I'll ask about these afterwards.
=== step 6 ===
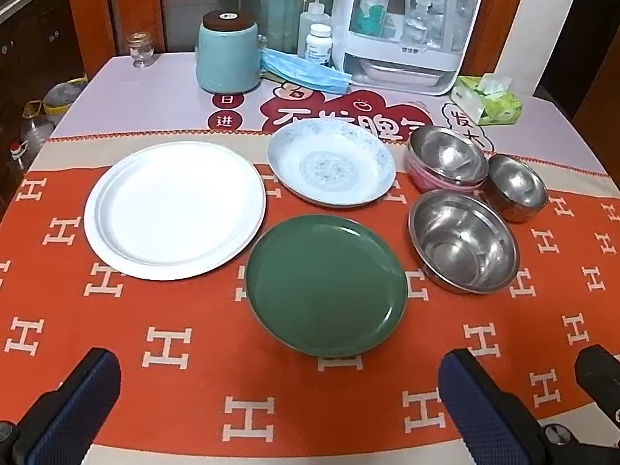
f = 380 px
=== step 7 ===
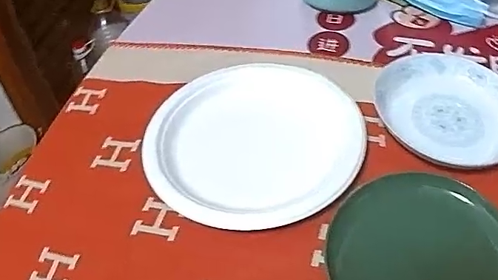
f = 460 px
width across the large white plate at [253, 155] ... 0.231 meters.
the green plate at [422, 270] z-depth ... 0.387 meters.
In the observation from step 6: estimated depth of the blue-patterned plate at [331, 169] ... 0.521 meters.
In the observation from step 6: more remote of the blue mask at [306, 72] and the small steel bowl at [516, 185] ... The blue mask.
